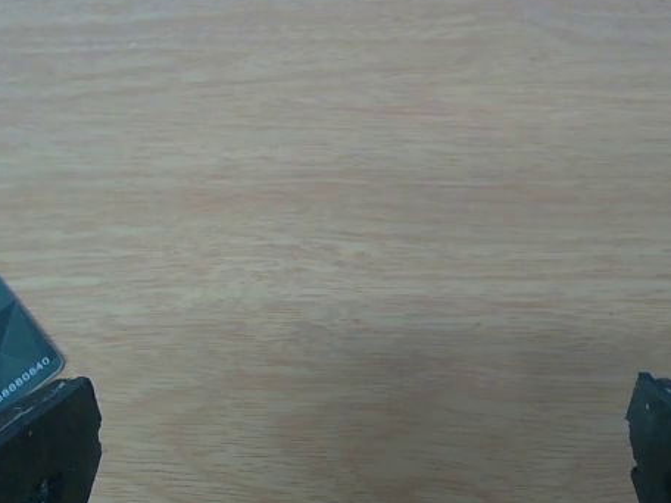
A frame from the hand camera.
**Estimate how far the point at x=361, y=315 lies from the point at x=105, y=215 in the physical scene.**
Straight line: 10.7 cm.

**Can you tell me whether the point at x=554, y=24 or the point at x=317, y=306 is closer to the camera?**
The point at x=317, y=306 is closer to the camera.

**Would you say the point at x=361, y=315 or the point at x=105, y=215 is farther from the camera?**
The point at x=105, y=215 is more distant.

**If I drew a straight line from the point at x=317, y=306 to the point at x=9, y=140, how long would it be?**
About 16.5 cm apart.

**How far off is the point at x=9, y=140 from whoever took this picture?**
It's 25.2 cm away.

